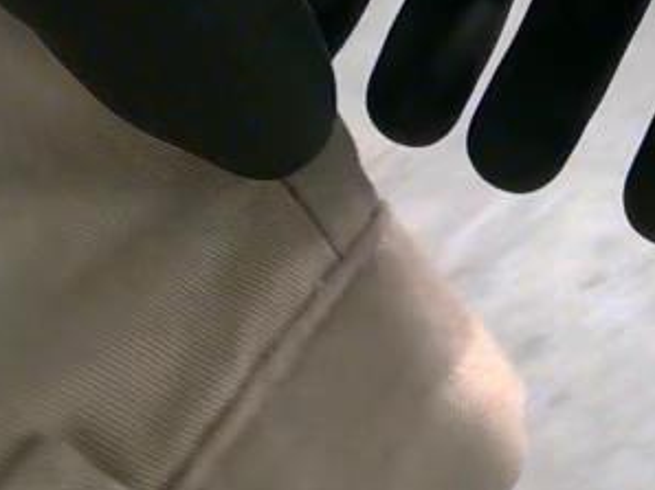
How far does the camera sit from the spot at (416,216)?
29.0 in
How far does the spot at (357,84) lie from the point of view of this shot?
32.8 in
How far from the camera would you say the spot at (401,196) is?
29.6 in
How far away from the viewer does the spot at (631,306) sit?
27.6 in
Can you tell me which is farther away, the spot at (568,418) or the spot at (647,269)?
the spot at (647,269)
More than 50 in between the camera and the spot at (482,262)?
no
